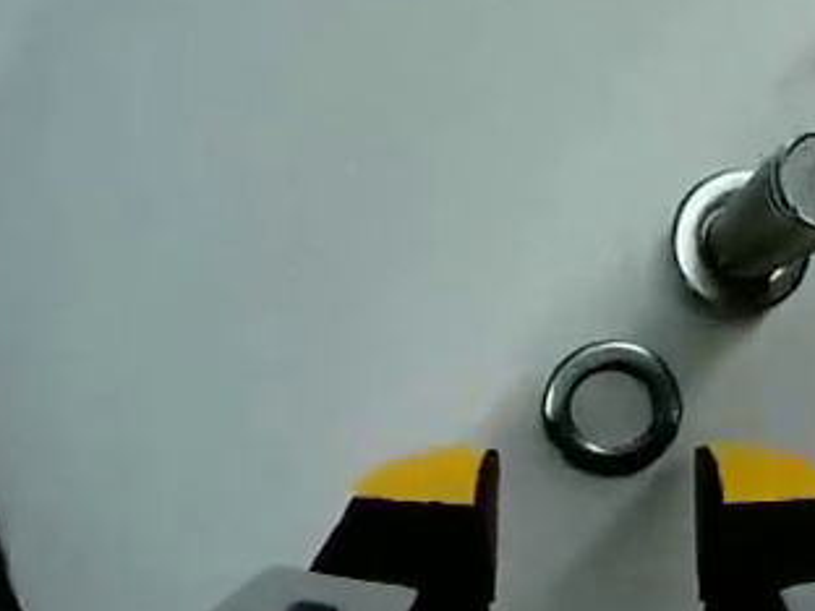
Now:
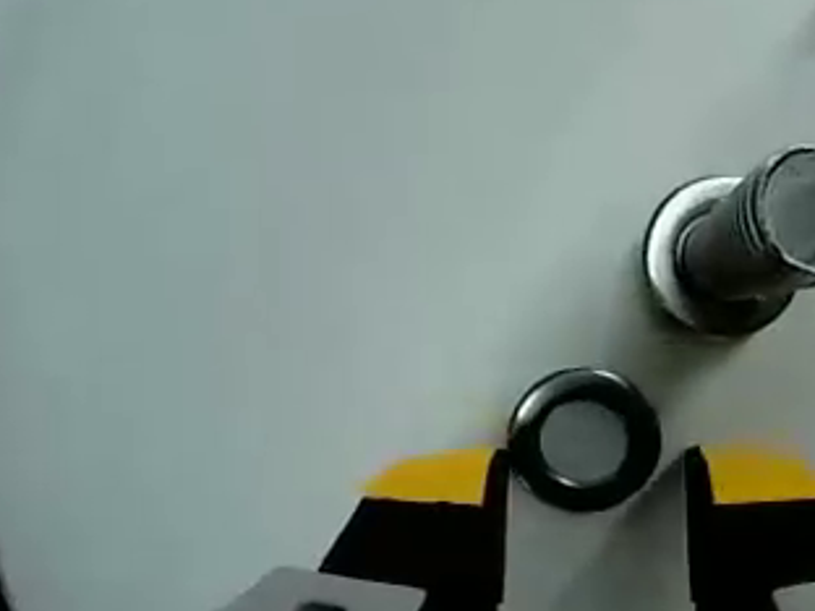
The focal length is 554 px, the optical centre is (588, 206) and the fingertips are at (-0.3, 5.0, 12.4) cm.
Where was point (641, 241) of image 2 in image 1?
[668, 229]
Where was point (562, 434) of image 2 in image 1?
[591, 403]
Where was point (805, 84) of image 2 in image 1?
[813, 97]
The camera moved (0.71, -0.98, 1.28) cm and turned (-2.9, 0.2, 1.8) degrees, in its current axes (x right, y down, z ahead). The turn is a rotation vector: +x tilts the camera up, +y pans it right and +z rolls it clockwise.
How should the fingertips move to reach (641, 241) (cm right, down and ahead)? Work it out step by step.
Match in image 1: (668, 229)
Lens distortion: small
With the camera's turn undone = (668, 229) rotated by (2.9, -0.2, -1.8) degrees = (666, 198)
Disparity in y = 198 - 241 = -43 px
Pixels from centre = 198 - 206 = -8 px
Depth = (focal length * move down - pixels from centre * move ahead) / disparity = (554 * (-0.98) - (-8) * 1.28) / (-43) = (-542.92 - (-10.24)) / (-43) = -532.68 / (-43) = 12.4 cm
Right of the camera = (x - centre x) * depth / focal length = (641 - 588) * 12.4 / 554 = 1.2 cm
Down from the camera = (y - centre y) * depth / focal length = (241 - 206) * 12.4 / 554 = 0.8 cm
Offset = (right, down, depth) - fingertips = (1.2, 0.8, 12.4) - (-0.3, 5.0, 12.4) = (1.5, -4.2, 0.0) cm
Between the fingers? no
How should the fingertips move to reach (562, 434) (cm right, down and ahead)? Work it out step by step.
Match in image 1: (591, 403)
Lens distortion: small
With the camera's turn undone = (591, 403) rotated by (2.9, -0.2, -1.8) degrees = (595, 372)
Disparity in y = 372 - 434 = -62 px
Pixels from centre = 372 - 206 = 166 px
Depth = (focal length * move down - pixels from centre * move ahead) / disparity = (554 * (-0.98) - 166 * 1.28) / (-62) = (-542.92 - 212.48) / (-62) = -755.4 / (-62) = 12.2 cm
Right of the camera ~ -0.6 cm
Down from the camera ~ 5.3 cm
Offset = (right, down, depth) - fingertips = (-0.6, 5.3, 12.2) - (-0.3, 5.0, 12.4) = (-0.3, 0.3, -0.2) cm
Between the fingers? yes
